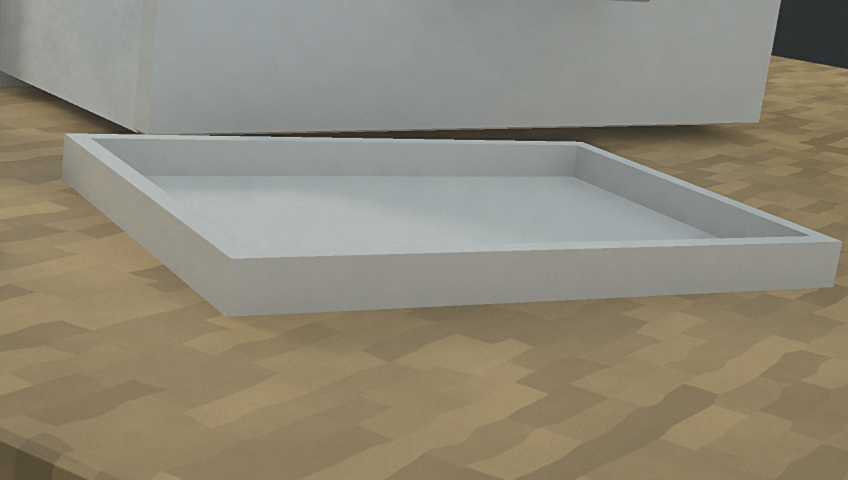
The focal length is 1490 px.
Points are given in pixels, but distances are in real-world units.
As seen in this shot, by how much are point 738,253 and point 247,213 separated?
6.80 inches

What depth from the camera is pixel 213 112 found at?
62.3 cm

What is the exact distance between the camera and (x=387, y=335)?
1.395 feet

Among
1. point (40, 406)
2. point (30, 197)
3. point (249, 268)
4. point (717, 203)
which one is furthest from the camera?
point (717, 203)

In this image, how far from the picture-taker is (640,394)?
0.403 m

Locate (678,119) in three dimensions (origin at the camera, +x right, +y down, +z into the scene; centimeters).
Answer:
(13.8, -6.5, 80.6)

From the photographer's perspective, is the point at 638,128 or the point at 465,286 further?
the point at 638,128

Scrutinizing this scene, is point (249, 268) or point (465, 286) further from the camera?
point (465, 286)

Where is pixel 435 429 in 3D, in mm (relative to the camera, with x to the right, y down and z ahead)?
(3, 46, 360)

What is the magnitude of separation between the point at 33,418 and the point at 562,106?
0.454 meters

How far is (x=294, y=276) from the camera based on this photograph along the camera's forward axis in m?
0.431

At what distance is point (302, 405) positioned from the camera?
364 mm

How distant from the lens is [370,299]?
0.446 meters

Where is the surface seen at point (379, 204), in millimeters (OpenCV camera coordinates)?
(-17, -14, 568)

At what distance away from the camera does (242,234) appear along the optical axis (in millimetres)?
501

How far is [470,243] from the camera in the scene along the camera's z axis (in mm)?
527

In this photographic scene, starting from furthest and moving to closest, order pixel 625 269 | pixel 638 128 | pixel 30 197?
pixel 638 128, pixel 30 197, pixel 625 269

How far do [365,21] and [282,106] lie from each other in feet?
0.179

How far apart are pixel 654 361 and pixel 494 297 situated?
60 mm

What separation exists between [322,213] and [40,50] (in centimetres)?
21.3

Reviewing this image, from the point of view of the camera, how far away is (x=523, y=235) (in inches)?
21.59

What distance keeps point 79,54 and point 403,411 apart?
34.4 centimetres

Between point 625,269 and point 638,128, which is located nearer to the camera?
point 625,269
